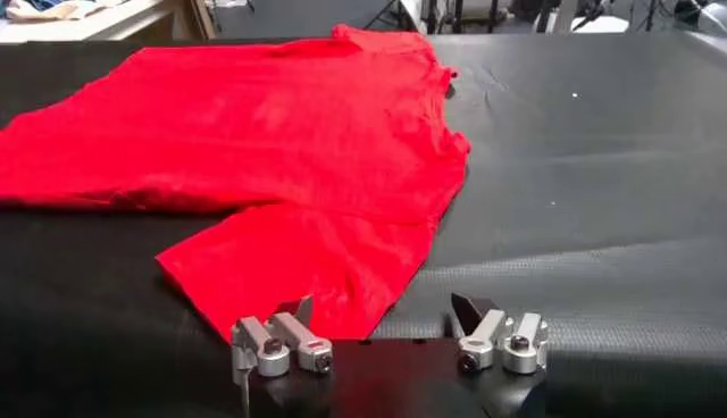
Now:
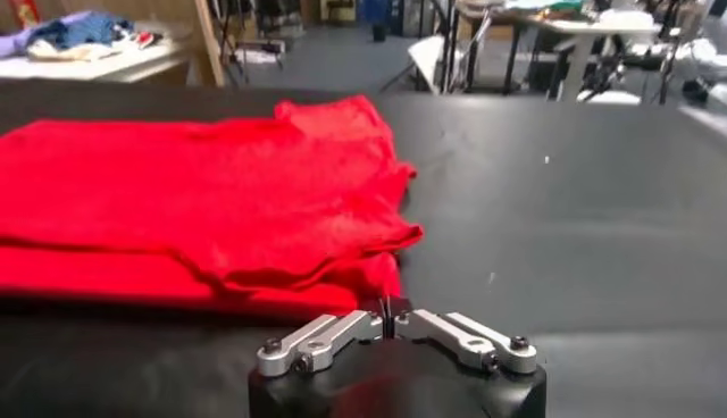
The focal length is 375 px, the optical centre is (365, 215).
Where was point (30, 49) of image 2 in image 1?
[9, 9]
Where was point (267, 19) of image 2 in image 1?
out of view
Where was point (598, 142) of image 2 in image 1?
[620, 75]
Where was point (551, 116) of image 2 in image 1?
[571, 51]
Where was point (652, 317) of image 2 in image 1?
[695, 226]
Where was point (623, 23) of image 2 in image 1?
out of view
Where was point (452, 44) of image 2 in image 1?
out of view
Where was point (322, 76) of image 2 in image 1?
[298, 18]
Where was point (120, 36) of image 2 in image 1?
out of view
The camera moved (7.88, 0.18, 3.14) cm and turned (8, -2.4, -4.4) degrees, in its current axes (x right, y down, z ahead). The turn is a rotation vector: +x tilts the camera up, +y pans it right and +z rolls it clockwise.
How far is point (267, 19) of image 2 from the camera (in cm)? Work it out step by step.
Same point in image 1: out of view, so can't triangulate
Estimated depth ≈ 572.1 cm
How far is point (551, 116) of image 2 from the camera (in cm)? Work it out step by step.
Same point in image 1: (571, 51)
Lens distortion: small
With the camera's turn undone = (571, 51) rotated by (-8, 2.4, 4.4) degrees = (592, 123)
Disparity in x = 592 - 551 = 41 px
Pixels from centre = 592 - 365 = 227 px
Depth = (focal length * move right - pixels from centre * move ahead) / disparity = (375 * 7.88 - 227 * 3.14) / 41 = (2955 - 712.78) / 41 = 2242.22 / 41 = 54.7 cm
